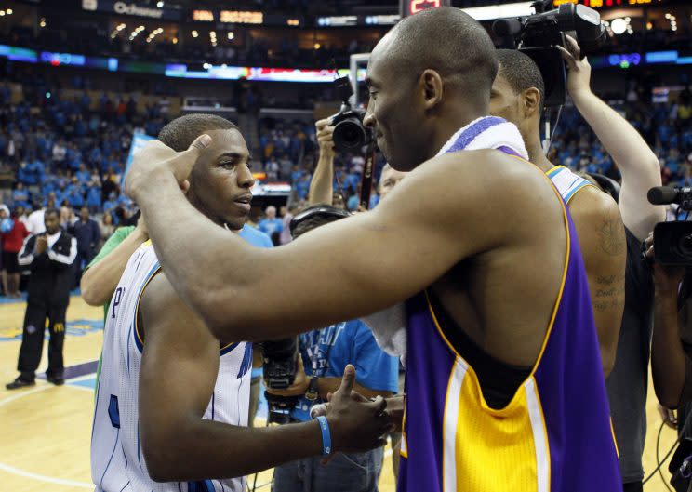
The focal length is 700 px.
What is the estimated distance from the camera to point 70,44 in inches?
1131

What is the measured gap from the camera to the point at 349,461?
2748 millimetres

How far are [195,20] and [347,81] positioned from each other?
31.8m

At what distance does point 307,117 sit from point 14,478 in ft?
94.4

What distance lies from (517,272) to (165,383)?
83 cm

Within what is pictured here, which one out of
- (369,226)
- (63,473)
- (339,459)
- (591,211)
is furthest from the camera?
(63,473)

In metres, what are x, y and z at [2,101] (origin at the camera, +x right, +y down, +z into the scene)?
(-11.90, -4.99, 24.17)

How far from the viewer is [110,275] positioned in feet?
10.9

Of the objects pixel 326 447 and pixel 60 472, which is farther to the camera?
pixel 60 472

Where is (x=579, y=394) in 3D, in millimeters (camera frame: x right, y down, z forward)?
(423, 269, 1263)

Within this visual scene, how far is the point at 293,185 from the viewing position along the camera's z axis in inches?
884

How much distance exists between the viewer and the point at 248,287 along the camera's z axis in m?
1.09

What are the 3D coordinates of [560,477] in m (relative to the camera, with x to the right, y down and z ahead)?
(0.38, 0.41, 1.24)

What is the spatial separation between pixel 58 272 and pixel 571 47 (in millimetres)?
6415

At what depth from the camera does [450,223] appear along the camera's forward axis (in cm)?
113

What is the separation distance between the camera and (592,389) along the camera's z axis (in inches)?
49.8

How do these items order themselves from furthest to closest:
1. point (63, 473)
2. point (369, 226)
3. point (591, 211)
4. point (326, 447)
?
point (63, 473), point (591, 211), point (326, 447), point (369, 226)

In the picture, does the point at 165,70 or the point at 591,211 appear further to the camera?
the point at 165,70

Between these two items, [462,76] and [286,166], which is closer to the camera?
[462,76]

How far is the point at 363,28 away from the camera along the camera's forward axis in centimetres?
3466

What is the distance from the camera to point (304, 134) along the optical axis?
29.8 m

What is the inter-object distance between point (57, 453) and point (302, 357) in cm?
337

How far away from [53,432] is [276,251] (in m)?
5.54
